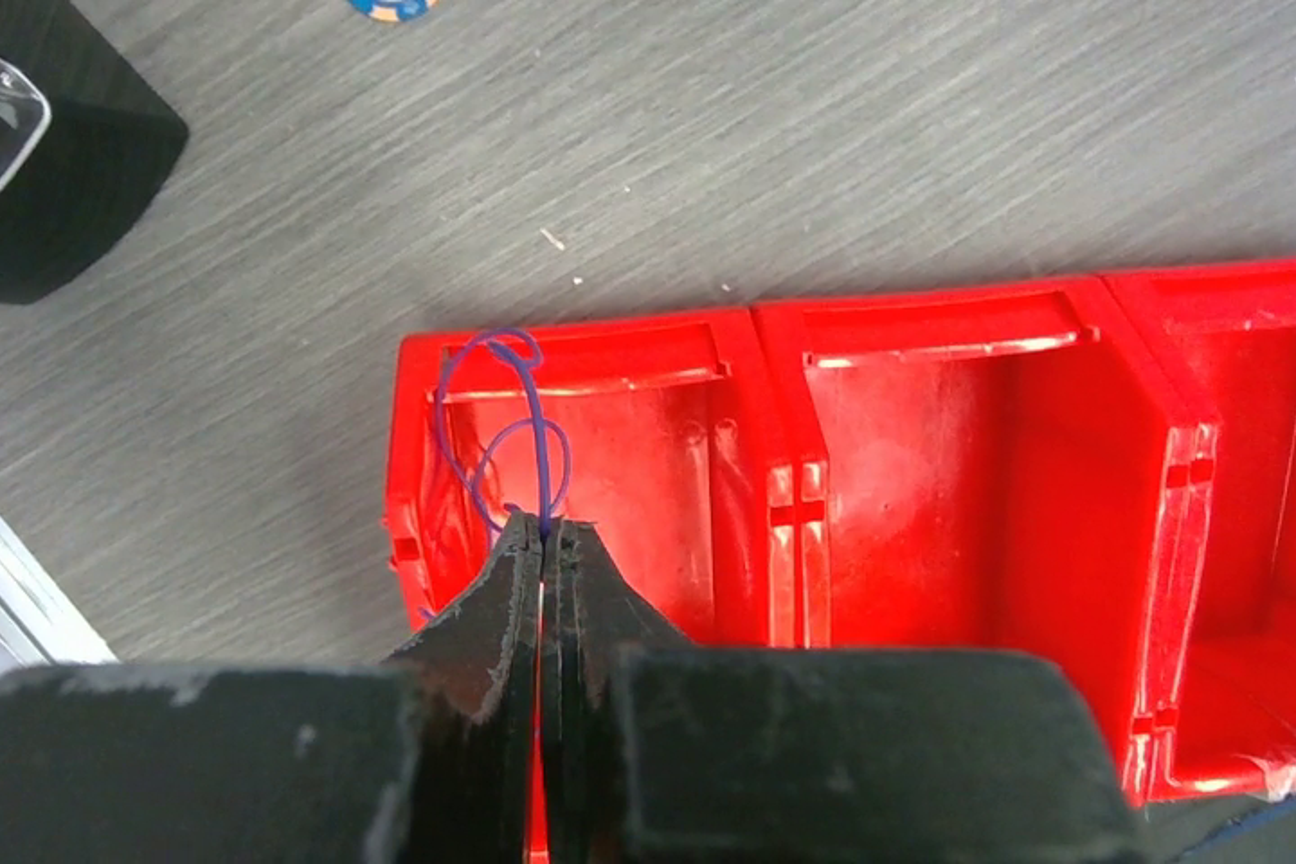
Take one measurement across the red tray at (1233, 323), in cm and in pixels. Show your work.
True size ≈ 18.1 cm
Edge pixels: (1218, 267), (1264, 791)
Apparent size = sqrt((1264 - 1218)^2 + (791 - 267)^2) = 526 px
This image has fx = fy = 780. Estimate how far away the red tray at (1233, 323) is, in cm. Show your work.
Distance from the camera = focal length * true size / apparent size = 780 * 18.1 / 526 = 26.8 cm
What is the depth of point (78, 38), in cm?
24.6
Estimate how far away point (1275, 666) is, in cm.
31.8
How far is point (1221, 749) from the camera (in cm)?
27.2
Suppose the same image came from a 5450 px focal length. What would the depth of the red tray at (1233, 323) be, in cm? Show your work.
Distance from the camera = focal length * true size / apparent size = 5450 * 18.1 / 526 = 187.5 cm
